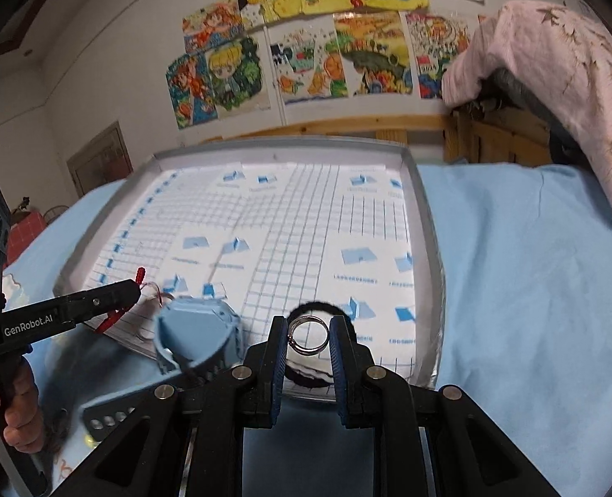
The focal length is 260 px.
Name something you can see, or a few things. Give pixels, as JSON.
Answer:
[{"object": "silver ring", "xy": [309, 335]}, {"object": "light blue bedsheet", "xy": [531, 291]}, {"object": "black hair tie", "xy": [319, 307]}]

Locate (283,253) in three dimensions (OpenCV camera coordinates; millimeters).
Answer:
(-18, 4, 204)

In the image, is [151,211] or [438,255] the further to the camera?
[151,211]

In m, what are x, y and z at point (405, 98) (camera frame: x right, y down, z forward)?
(0.380, -0.583, 0.807)

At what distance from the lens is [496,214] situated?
0.187 metres

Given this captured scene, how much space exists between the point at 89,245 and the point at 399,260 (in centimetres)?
33.6

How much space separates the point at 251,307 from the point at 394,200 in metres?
0.163

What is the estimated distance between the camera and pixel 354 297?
17.2cm

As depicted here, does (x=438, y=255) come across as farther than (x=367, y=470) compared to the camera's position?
Yes

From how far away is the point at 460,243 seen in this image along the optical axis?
192 millimetres

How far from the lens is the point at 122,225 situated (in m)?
0.260

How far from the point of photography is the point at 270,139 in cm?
29.0

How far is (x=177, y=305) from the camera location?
0.137m

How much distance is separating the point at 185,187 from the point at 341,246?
0.210 meters

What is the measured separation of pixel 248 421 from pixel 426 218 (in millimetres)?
180

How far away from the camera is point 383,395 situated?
6.4 cm

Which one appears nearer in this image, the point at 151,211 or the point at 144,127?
the point at 151,211

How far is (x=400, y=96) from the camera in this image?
81.0 cm
